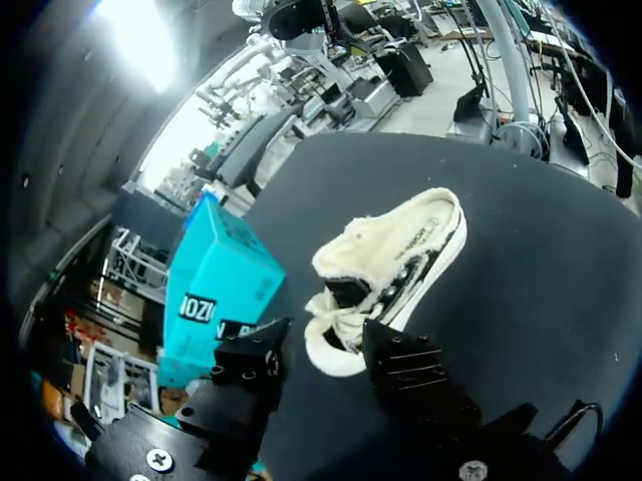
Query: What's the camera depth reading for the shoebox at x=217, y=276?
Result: 12.5 inches from the camera.
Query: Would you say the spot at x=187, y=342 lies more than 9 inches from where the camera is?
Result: yes
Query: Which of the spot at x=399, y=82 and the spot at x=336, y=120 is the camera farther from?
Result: Farther: the spot at x=336, y=120
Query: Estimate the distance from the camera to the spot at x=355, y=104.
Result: The spot at x=355, y=104 sits about 66.0 inches away.
